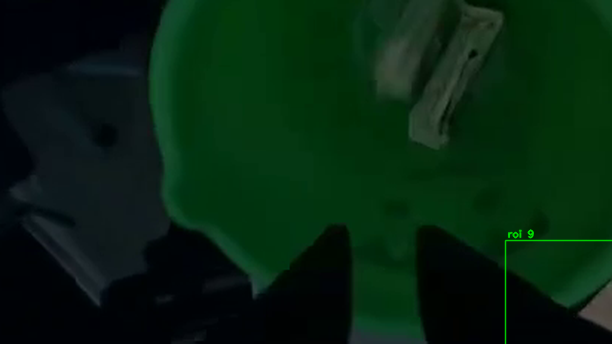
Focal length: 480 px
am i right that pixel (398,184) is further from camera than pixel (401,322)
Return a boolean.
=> True
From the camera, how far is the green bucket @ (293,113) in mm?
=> 234 mm.
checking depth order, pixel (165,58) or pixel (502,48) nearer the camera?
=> Pixel (165,58).
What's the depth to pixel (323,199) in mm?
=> 234 mm.
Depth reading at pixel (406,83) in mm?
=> 262 mm.
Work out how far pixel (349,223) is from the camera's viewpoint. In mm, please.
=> 232 mm.
